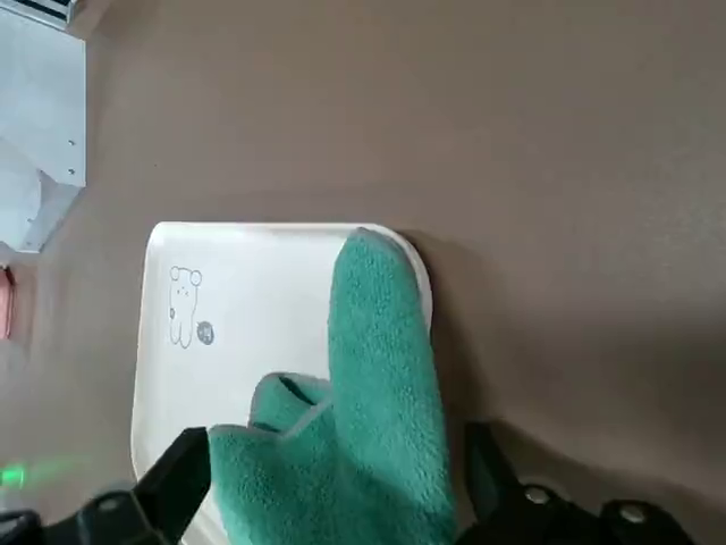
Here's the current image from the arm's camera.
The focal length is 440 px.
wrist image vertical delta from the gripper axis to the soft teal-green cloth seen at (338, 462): down by 15 mm
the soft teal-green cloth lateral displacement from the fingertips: left by 1 mm
